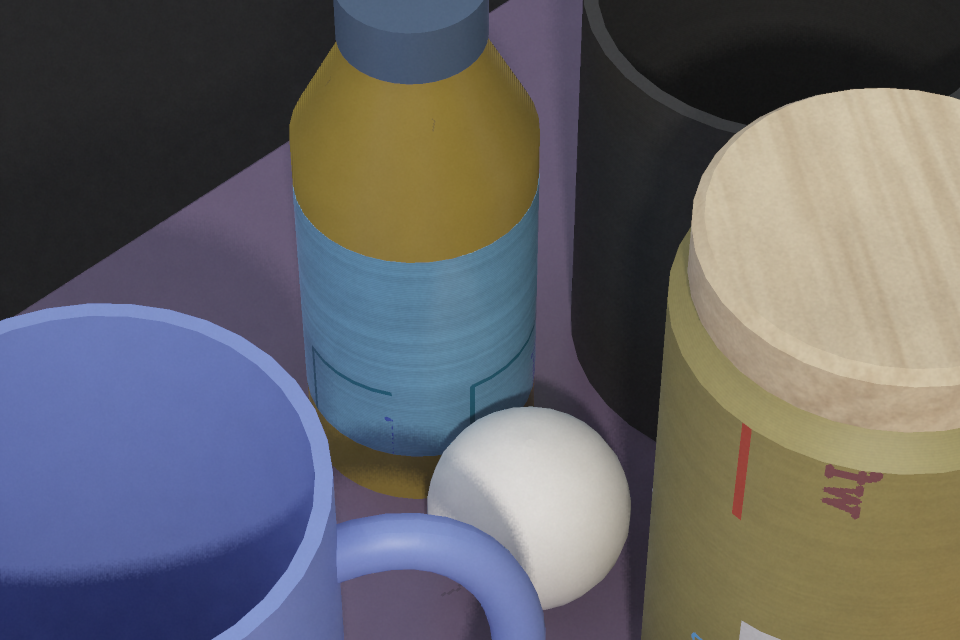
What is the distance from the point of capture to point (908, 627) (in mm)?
450

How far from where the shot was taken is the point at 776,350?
41.3 cm

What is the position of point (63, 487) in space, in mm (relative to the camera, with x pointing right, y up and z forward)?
(-79, -32, 494)

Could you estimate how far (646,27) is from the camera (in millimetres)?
586

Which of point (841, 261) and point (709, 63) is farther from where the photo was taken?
point (709, 63)

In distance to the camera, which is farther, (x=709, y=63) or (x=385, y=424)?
(x=709, y=63)

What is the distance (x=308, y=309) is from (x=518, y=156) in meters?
0.064

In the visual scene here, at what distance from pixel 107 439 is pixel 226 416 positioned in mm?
28

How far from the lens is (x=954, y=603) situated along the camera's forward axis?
17.65 inches

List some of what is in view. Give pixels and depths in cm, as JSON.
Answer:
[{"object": "bottle", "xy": [414, 236], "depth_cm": 51.8}]

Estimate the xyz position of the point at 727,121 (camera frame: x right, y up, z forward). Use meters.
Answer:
(0.049, 0.039, 0.514)

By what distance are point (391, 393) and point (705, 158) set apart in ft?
0.283

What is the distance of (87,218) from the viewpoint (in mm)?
1108

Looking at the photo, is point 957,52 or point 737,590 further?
point 957,52

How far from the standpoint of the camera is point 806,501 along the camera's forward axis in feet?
1.408

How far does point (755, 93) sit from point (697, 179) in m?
0.096

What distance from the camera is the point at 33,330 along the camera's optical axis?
46.1 centimetres

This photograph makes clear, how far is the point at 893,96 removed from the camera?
0.448m
